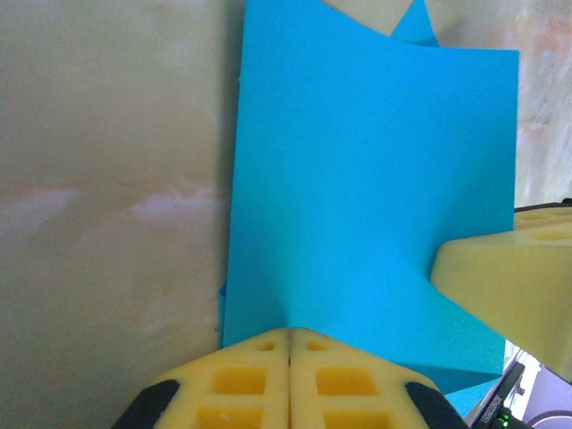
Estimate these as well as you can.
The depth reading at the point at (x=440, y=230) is 10.6 cm.
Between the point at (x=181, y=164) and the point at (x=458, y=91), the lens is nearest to the point at (x=181, y=164).
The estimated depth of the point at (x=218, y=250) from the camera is 7.2 cm.
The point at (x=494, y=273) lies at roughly 9.3 cm from the camera.
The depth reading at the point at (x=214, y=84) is 6.1 cm.
